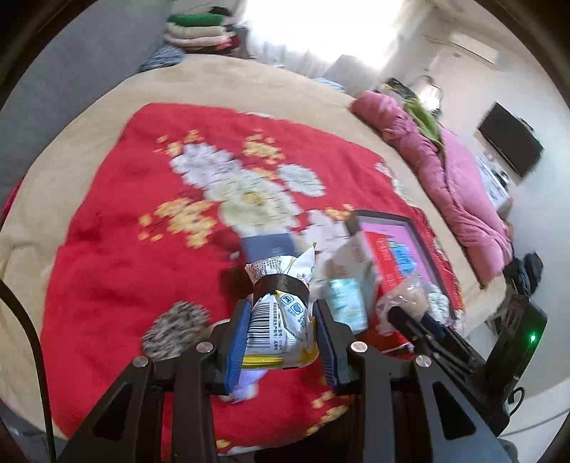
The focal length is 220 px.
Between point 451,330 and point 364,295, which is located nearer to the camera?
point 451,330

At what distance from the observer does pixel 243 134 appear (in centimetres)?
48.9

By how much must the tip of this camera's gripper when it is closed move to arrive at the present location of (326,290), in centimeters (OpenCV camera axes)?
(5.7, 2.0, 14.9)

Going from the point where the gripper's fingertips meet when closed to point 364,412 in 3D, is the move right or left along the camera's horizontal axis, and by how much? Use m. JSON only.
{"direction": "right", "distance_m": 0.024}

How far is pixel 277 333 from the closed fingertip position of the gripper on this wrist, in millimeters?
24

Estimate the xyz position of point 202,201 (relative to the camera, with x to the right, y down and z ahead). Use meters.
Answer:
(-0.136, -0.080, 0.344)

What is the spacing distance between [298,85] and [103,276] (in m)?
1.369

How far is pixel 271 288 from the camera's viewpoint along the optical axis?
13.1 centimetres

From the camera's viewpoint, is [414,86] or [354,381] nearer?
[354,381]

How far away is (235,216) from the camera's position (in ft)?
1.138

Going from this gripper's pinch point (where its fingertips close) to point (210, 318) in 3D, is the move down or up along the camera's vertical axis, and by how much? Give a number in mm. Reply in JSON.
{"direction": "down", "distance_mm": 45}

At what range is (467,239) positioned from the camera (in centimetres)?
63.0

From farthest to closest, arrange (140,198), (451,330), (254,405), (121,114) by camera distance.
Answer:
(121,114) → (140,198) → (254,405) → (451,330)

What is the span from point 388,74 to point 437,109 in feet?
2.871

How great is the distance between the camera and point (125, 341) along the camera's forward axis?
0.189 metres

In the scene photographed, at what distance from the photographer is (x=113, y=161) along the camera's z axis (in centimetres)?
29.3

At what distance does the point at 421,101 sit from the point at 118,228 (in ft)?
13.193

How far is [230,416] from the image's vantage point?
0.188 metres

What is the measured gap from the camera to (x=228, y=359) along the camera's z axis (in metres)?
0.074

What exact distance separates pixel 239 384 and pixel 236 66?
1520mm

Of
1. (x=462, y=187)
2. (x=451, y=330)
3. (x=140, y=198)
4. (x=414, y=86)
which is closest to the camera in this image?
(x=451, y=330)

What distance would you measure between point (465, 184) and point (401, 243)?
2.187 ft

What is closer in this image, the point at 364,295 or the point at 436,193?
the point at 364,295

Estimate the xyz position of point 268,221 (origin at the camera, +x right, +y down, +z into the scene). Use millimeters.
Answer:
(-25, -47, 366)

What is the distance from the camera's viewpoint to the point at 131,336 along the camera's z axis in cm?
19.5

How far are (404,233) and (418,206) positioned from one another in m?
0.277

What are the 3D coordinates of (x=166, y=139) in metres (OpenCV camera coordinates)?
(-0.259, -0.243, 0.390)
